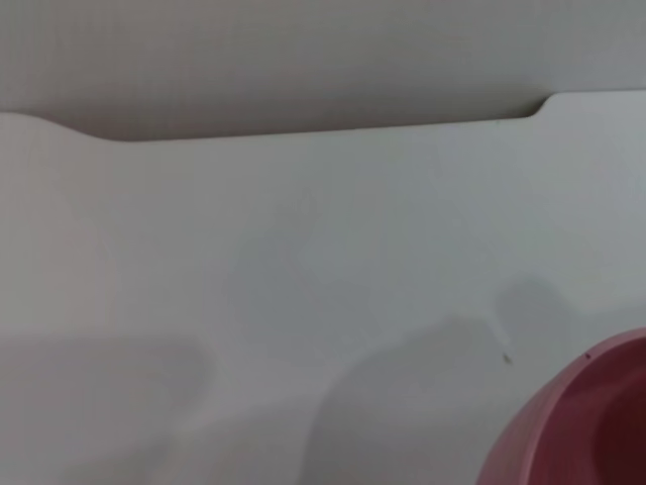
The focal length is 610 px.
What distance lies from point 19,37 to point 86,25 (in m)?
0.029

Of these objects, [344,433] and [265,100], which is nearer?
[344,433]

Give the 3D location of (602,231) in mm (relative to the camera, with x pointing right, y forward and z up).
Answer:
(193, 419, 9)

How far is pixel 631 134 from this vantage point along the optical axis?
1.641 feet

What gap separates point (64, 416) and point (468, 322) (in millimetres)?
205

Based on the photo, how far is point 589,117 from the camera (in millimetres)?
493

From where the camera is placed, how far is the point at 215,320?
0.285 m

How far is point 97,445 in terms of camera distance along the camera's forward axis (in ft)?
0.785

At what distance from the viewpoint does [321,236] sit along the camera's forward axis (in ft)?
1.098

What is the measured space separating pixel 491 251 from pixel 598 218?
0.343 ft

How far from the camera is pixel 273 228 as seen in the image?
0.326 meters

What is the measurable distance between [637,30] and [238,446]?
1.341 ft

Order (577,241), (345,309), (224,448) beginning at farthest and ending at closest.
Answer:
(577,241), (345,309), (224,448)

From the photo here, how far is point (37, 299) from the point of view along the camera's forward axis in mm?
263

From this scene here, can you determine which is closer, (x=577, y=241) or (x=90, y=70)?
(x=90, y=70)

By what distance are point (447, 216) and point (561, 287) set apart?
0.081m

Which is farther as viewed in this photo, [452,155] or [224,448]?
[452,155]

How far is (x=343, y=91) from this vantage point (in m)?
0.389

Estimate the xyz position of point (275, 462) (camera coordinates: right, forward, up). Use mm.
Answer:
(-17, 258, -91)

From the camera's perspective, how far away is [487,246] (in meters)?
0.374

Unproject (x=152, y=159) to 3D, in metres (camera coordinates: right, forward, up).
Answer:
(-0.086, 0.325, 0.045)

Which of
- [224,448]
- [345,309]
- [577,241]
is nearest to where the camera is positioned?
[224,448]

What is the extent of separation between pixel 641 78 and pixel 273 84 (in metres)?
0.344
